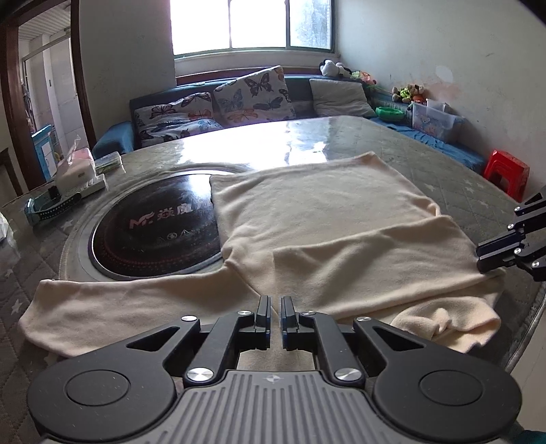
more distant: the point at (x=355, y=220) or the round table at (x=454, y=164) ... the round table at (x=454, y=164)
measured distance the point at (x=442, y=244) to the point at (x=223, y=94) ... 1997 mm
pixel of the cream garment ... (x=324, y=212)
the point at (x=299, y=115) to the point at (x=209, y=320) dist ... 2239 mm
